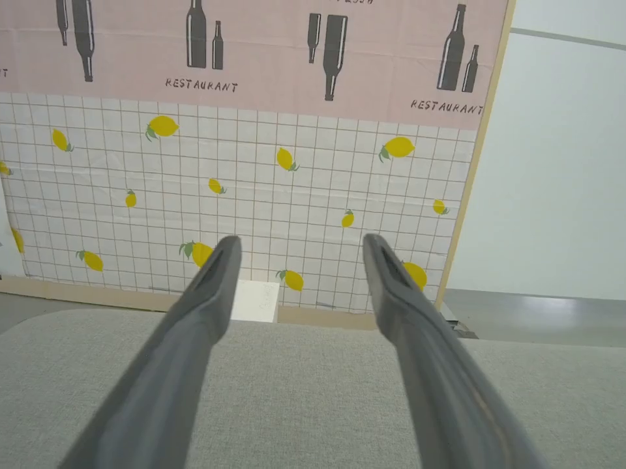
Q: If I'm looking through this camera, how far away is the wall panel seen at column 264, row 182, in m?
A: About 0.826 metres.
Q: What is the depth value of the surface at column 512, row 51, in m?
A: 0.903 metres.
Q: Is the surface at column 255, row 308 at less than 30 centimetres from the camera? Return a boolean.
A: false
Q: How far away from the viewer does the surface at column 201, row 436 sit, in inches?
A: It's roughly 10.0 inches from the lens.
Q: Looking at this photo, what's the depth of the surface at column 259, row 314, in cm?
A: The surface at column 259, row 314 sits about 78.0 centimetres away.
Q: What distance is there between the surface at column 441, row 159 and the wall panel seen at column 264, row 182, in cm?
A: ~45.7 centimetres
